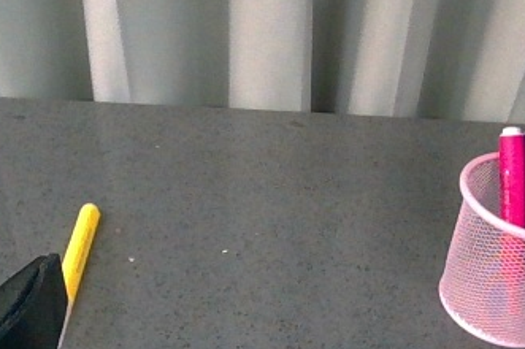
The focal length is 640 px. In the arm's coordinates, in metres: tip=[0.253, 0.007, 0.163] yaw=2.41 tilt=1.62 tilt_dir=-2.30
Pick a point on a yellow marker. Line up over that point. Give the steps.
Yellow marker: pixel (76, 270)
Where the gripper would land: below the picture
Gap right in the picture ≈ -0.128 m
Gap up in the picture ≈ 0.272 m
Picture right, in the arm's axes = (cos(yaw), sin(yaw)) = (cos(2.41), sin(2.41)) = (-0.744, 0.668)
Picture up, in the arm's axes = (-sin(yaw), cos(yaw)) = (-0.668, -0.744)
Move = gap right × picture right + gap up × picture up = -0.128 × (-0.744, 0.668) + 0.272 × (-0.668, -0.744) = (-0.086, -0.288) m
New position = tip + move = (0.253, 0.007) + (-0.086, -0.288) = (0.167, -0.281) m
Distance to move = √((-0.086)² + (-0.288)²) = 0.301 m
Lined up before moving (within 0.02 m)? 0.301 ≥ 0.02, so no
